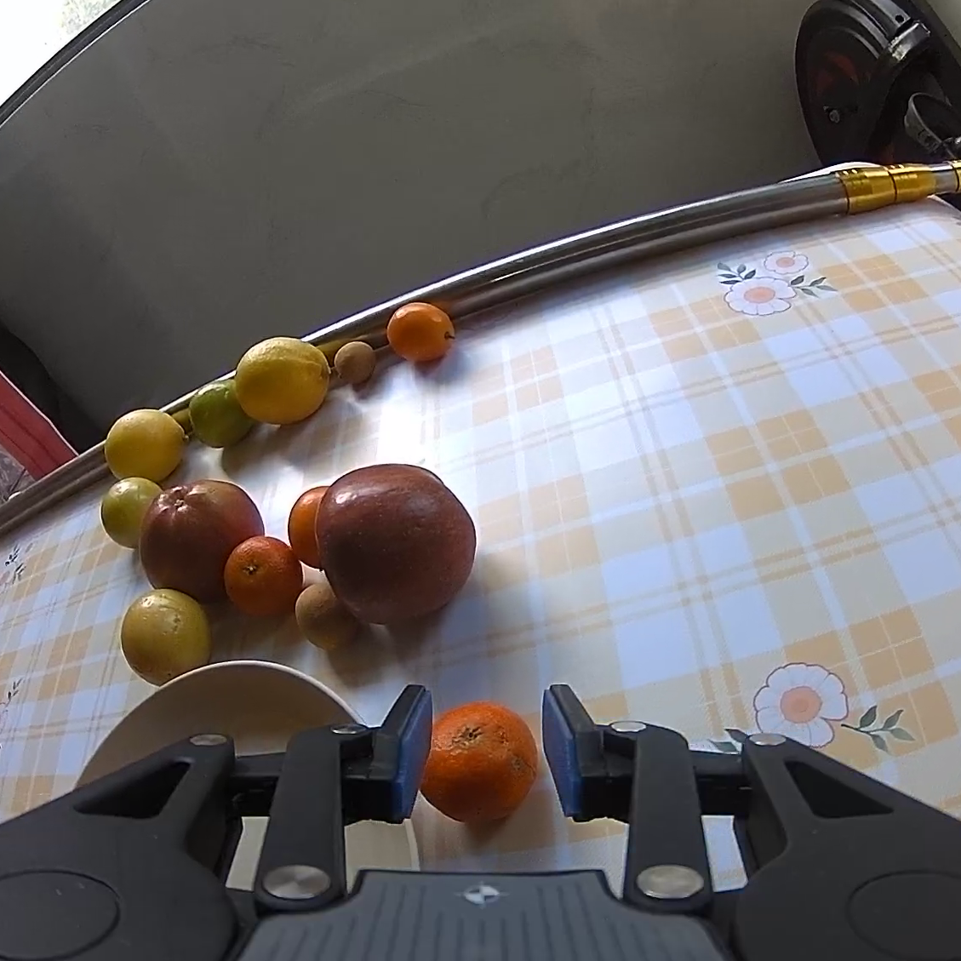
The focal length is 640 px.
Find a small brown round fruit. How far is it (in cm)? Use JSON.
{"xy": [327, 625], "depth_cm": 25.9}
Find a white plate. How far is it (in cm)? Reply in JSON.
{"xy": [261, 705], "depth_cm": 24.8}
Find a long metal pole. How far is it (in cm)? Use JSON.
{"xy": [866, 186], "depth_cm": 30.7}
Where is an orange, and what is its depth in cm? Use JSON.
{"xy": [483, 752], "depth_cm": 18.5}
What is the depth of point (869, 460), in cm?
22.1
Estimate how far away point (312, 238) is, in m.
1.296
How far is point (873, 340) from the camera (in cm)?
25.6
